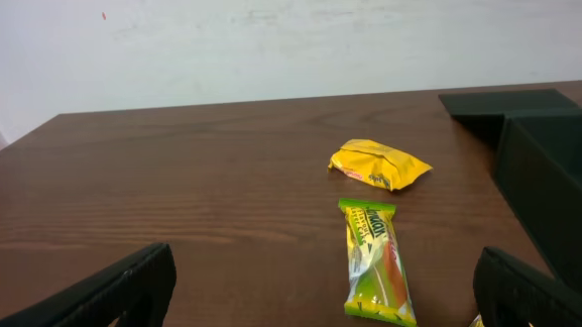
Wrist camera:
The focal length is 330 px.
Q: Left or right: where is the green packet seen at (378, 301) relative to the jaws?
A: Right, as far as I can tell.
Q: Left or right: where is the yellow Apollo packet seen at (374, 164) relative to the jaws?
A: Right, as far as I can tell.
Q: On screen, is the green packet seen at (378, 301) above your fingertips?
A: No.
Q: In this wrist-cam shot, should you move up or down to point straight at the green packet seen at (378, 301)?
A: Move down in the image.
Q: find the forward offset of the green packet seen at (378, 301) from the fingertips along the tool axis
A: Around 9.4 cm to go.
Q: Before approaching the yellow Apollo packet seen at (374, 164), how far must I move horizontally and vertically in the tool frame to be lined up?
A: Shift 6.0 cm right and 11.3 cm down.
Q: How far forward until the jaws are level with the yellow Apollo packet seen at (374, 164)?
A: Around 26.0 cm forward.
